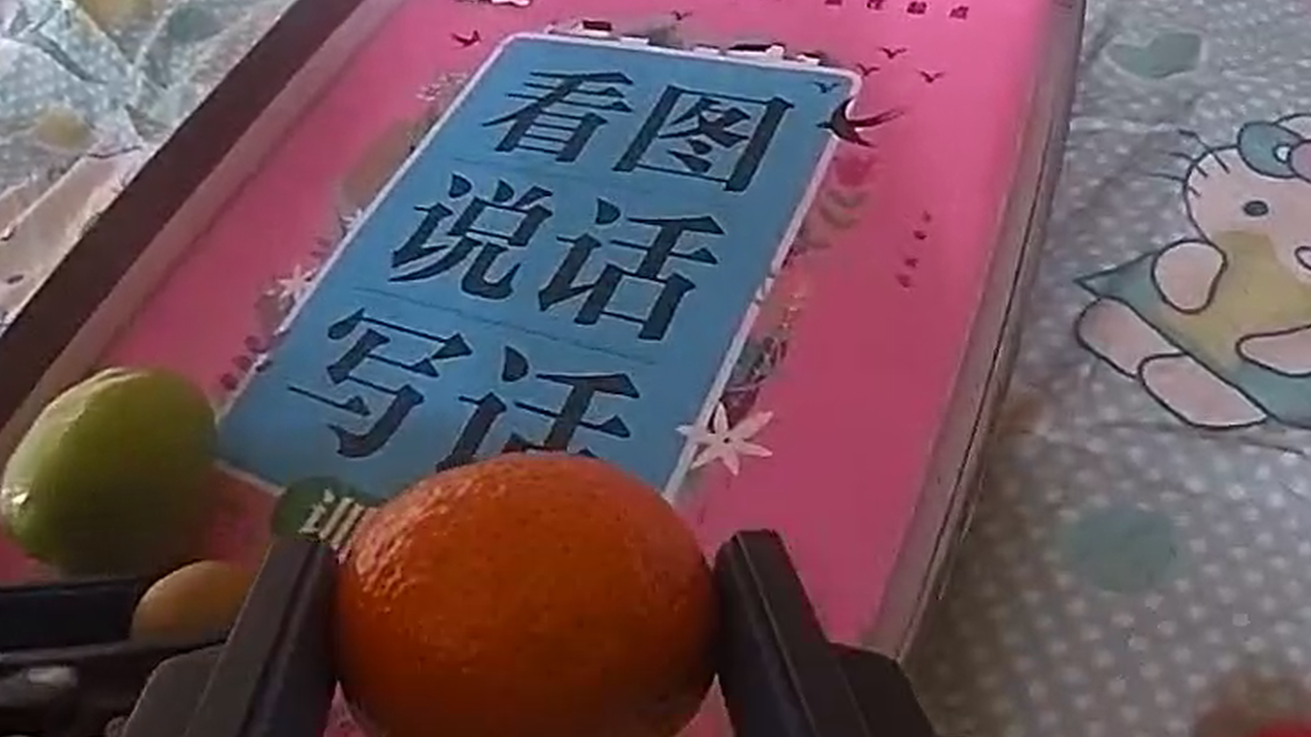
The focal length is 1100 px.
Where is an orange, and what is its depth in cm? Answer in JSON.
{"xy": [528, 620], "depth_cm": 10.1}
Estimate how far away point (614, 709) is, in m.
0.101
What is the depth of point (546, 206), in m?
0.282
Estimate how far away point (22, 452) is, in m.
0.221
